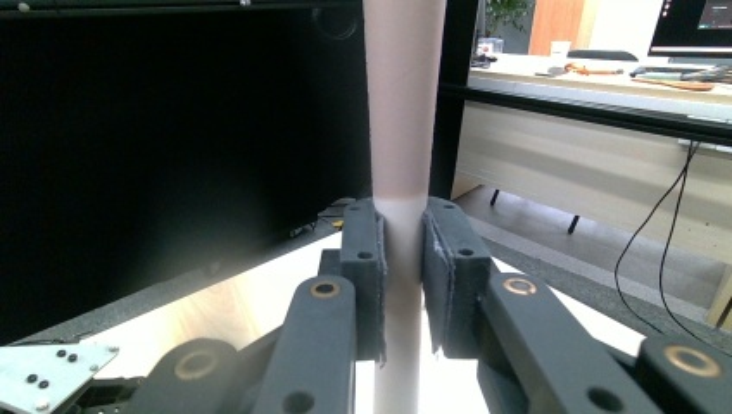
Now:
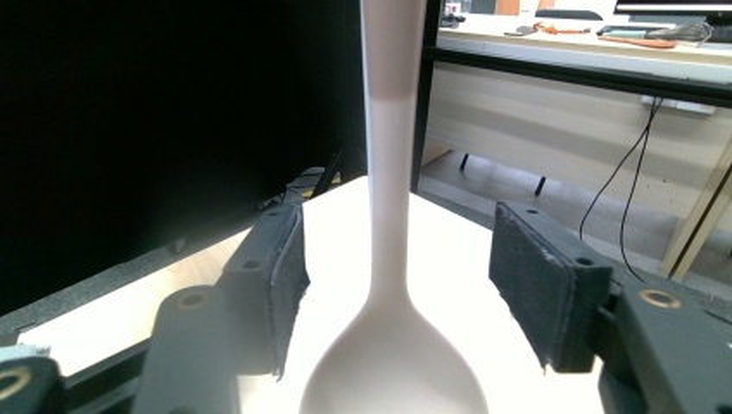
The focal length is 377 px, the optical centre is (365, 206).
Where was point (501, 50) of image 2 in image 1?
[532, 90]
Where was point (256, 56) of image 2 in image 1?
[296, 93]
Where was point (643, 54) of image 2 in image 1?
[678, 96]
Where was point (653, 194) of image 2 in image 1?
[695, 237]
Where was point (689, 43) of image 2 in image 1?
[727, 86]
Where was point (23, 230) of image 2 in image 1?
[79, 247]
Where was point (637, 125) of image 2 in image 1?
[675, 166]
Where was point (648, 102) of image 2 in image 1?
[685, 144]
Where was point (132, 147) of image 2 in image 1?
[179, 174]
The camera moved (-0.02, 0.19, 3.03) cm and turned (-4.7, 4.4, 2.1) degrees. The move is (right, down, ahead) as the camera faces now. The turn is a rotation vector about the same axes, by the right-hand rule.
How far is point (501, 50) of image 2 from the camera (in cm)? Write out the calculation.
Match in image 1: (532, 90)
Lens distortion: small
With the camera's turn undone = (532, 90) rotated by (4.7, -4.4, -2.1) degrees = (498, 54)
Shift in y = 54 - 50 = 4 px, too small to triangulate
Estimated depth ~ 129.6 cm
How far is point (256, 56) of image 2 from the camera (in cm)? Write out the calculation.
Match in image 1: (296, 93)
Lens distortion: small
With the camera's turn undone = (296, 93) rotated by (4.7, -4.4, -2.1) degrees = (258, 59)
Shift in y = 59 - 56 = 3 px, too small to triangulate
Estimated depth ~ 113.6 cm
